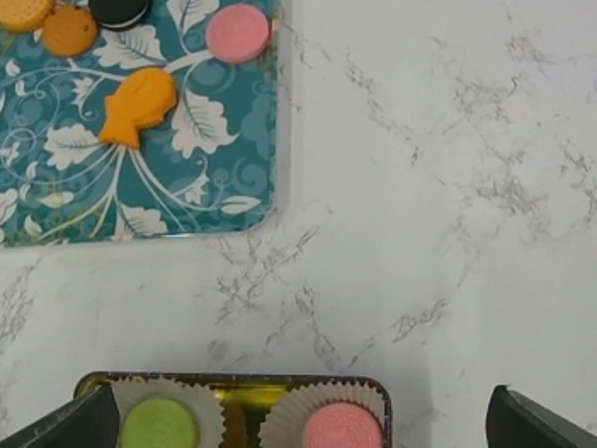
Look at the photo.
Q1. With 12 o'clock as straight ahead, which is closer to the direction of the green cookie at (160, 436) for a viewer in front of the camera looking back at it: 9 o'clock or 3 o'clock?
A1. 3 o'clock

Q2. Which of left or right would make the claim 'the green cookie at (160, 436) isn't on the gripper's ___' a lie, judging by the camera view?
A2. left

